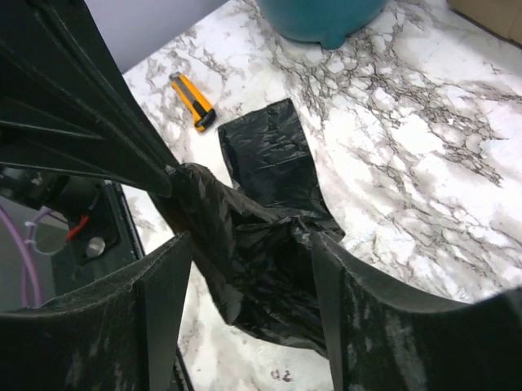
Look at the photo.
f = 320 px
Operator: With a tolerance of 4cm, is the gripper pointed at the trash bag at (253, 228)?
Robot: yes
Operator: How far are the tips of the gripper jaws from the yellow utility knife in centimeters? Leave out the unit.
Robot: 35.9
